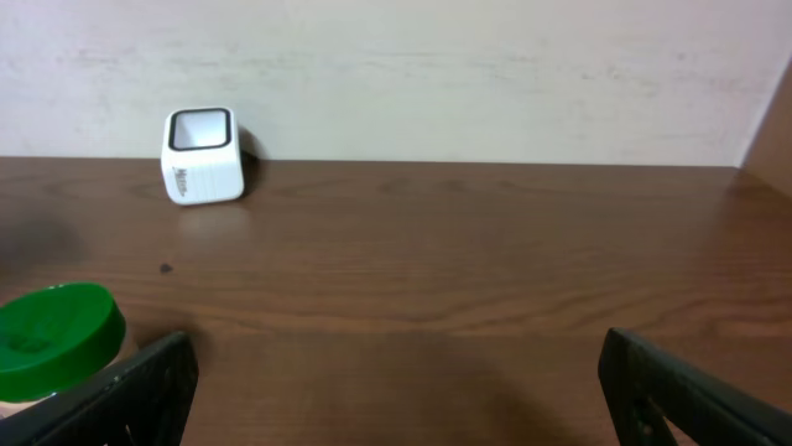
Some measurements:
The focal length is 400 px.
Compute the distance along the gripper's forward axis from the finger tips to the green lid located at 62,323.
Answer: 9.5 cm more.
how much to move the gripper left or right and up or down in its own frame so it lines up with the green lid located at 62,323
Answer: The gripper should go 17.5 cm to the left and 6.5 cm down.
